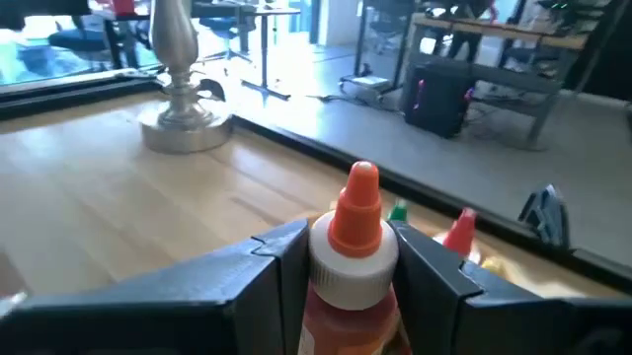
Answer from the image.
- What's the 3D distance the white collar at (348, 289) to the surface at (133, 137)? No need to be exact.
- 0.49 m
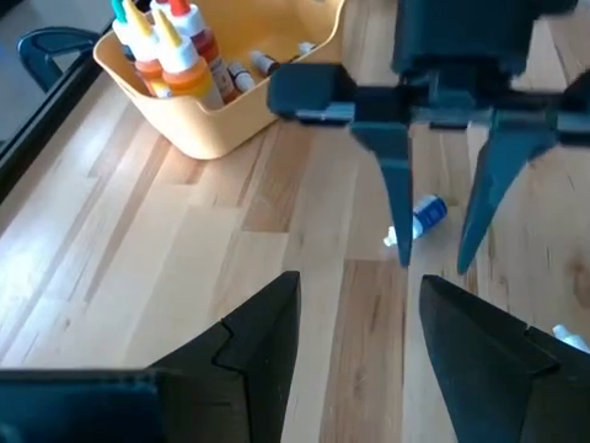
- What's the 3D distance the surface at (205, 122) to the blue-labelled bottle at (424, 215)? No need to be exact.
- 0.18 m
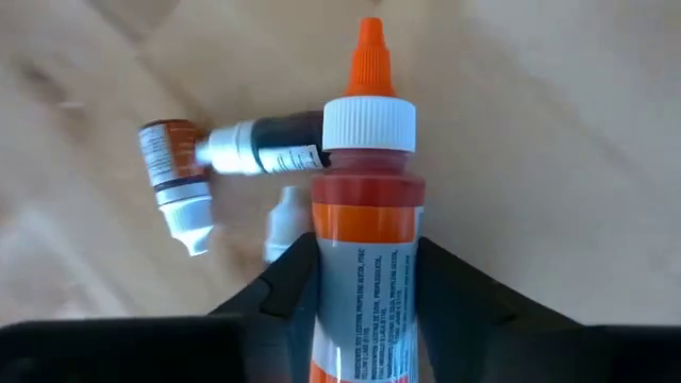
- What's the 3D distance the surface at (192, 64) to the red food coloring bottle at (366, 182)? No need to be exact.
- 0.09 m
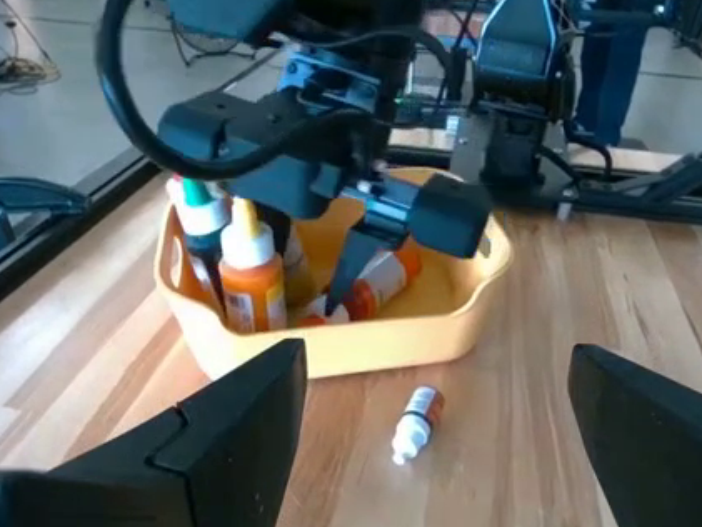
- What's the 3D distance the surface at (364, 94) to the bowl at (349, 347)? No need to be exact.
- 0.14 m
